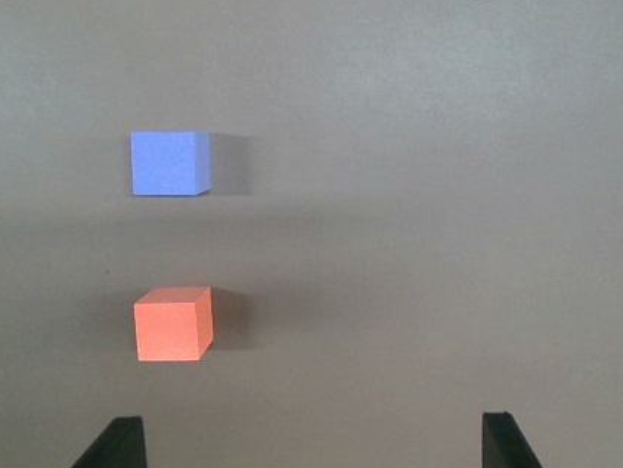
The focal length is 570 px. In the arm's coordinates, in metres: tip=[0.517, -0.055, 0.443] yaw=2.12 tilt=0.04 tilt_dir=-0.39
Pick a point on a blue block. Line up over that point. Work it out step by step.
Blue block: pixel (169, 161)
Going straight down, the gripper lands at: (351, 213)
Offset right in the picture ~ -0.169 m
Offset up in the picture ~ 0.061 m
Picture right, in the arm's axes = (cos(yaw), sin(yaw)) = (cos(2.12), sin(2.12)) = (-0.522, 0.853)
Picture up, in the arm's axes = (-sin(yaw), cos(yaw)) = (-0.853, -0.522)
Move = offset right * picture right + offset up * picture up = -0.169 * (-0.522, 0.853) + 0.061 * (-0.853, -0.522) = (0.036, -0.176) m
Target = tip + move = (0.517, -0.055) + (0.036, -0.176) = (0.553, -0.231) m
Distance to move = sqrt(0.036**2 + (-0.176)**2) = 0.180 m
Already lined up (within 0.02 m)? 0.180 >= 0.02, so no
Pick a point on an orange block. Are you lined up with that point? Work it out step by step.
Orange block: pixel (173, 316)
Going straight down, the gripper lands at: (351, 213)
Offset right in the picture ~ -0.175 m
Offset up in the picture ~ -0.092 m
Picture right, in the arm's axes = (cos(yaw), sin(yaw)) = (cos(2.12), sin(2.12)) = (-0.522, 0.853)
Picture up, in the arm's axes = (-sin(yaw), cos(yaw)) = (-0.853, -0.522)
Move = offset right * picture right + offset up * picture up = -0.175 * (-0.522, 0.853) + (-0.092) * (-0.853, -0.522) = (0.170, -0.101) m
Target = tip + move = (0.517, -0.055) + (0.170, -0.101) = (0.687, -0.156) m
Distance to move = sqrt(0.170**2 + (-0.101)**2) = 0.198 m
Lined up (within 0.02 m)? 0.198 >= 0.02, so no
